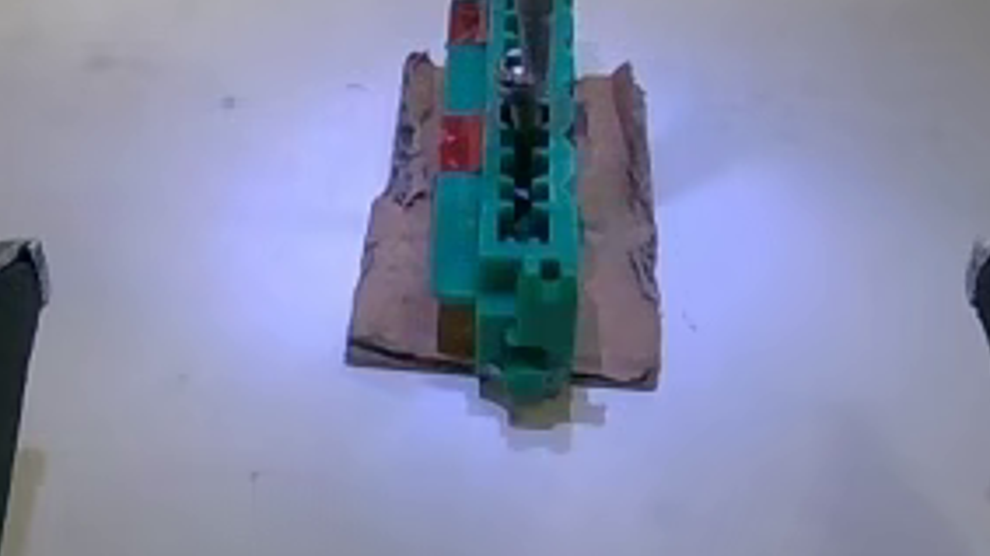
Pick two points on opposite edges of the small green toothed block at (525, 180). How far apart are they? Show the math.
Actual size: about 1.3 cm
Edges: (439, 180), (575, 180)
Size in the image = 575 - 439 = 136 px
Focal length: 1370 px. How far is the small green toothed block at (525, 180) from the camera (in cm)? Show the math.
Depth = focal length * actual size / size in the image = 1370 * 1.3 / 136 = 13.1 cm
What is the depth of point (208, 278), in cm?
13.5
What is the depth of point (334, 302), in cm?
13.2
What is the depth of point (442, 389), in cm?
12.4
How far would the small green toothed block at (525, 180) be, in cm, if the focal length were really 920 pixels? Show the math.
Depth = focal length * actual size / size in the image = 920 * 1.3 / 136 = 8.8 cm
